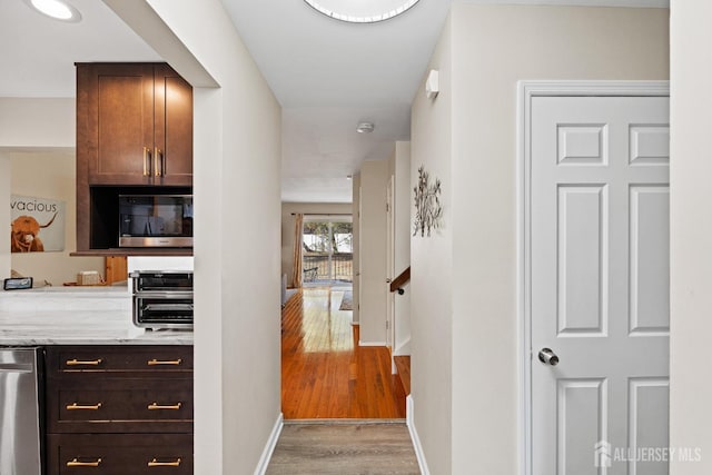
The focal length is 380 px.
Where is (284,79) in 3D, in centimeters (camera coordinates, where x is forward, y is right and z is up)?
(238, -44, 97)

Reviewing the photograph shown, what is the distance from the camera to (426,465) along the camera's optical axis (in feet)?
7.13

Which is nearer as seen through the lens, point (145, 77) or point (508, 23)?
point (508, 23)

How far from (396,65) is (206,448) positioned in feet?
6.95

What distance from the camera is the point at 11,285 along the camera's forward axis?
246 cm

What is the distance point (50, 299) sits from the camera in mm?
2410

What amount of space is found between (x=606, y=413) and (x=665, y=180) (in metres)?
1.00

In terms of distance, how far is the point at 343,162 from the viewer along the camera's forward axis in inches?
195

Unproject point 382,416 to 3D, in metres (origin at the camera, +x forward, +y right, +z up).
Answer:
(2.98, 0.20, -1.39)

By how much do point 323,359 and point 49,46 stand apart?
3.57 meters

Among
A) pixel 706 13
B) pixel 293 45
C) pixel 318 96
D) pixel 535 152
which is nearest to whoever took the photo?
pixel 706 13

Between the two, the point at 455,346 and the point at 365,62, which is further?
the point at 365,62

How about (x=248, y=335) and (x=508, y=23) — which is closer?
(x=508, y=23)

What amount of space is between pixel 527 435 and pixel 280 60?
7.17 feet

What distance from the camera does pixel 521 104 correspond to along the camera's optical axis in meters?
1.58

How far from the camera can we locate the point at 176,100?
2.07m

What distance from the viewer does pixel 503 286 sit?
160 centimetres

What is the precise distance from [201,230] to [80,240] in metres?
0.97

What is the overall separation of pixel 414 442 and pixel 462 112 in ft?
6.95

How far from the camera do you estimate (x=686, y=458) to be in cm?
57

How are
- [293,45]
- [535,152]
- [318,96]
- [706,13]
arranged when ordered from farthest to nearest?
1. [318,96]
2. [293,45]
3. [535,152]
4. [706,13]

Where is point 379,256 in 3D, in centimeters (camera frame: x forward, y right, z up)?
(500, 31, -25)

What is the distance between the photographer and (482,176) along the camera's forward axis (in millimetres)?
1591
